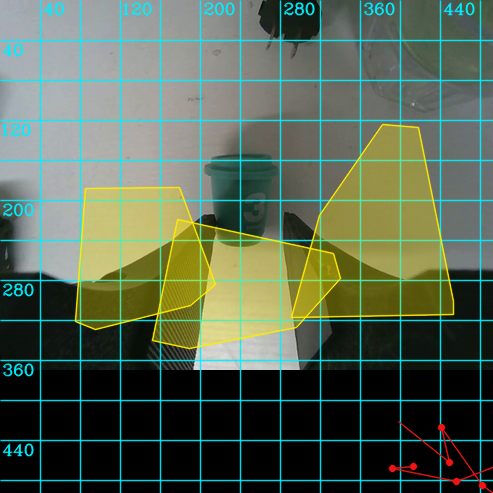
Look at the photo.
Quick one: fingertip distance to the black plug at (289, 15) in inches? 4.0 in.
